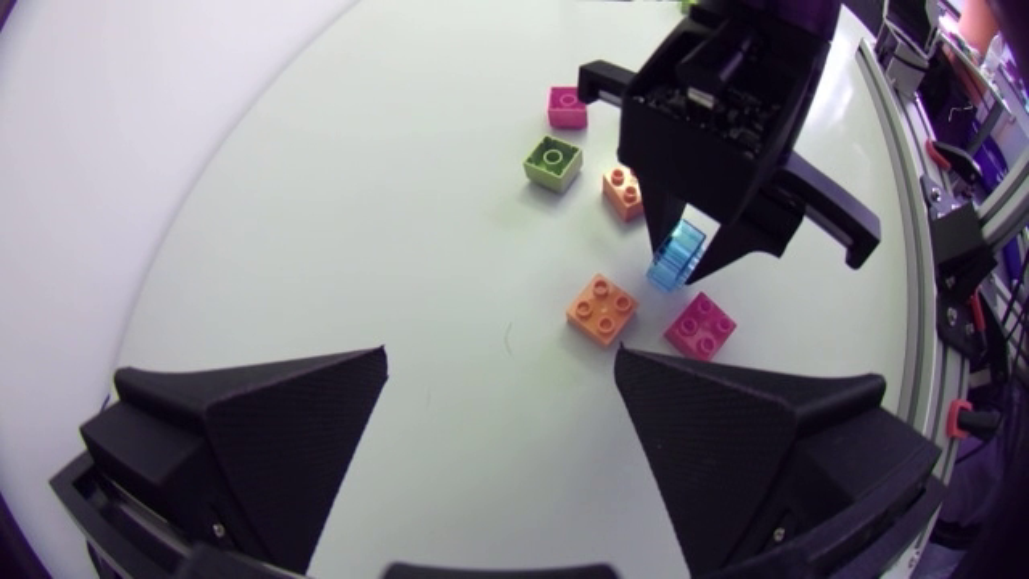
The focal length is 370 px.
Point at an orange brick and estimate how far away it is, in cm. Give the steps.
Pixel: (602, 311)
Edge pixels: (585, 332), (617, 288)
Span in pixels = √((617 - 585)² + (332 - 288)²) = 54 px
True span ≈ 3.2 cm
Depth = focal length × true span / span in pixels = 370 × 3.2 / 54 = 21.9 cm
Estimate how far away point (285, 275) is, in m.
0.291
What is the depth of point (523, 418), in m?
0.202
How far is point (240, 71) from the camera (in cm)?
43.4
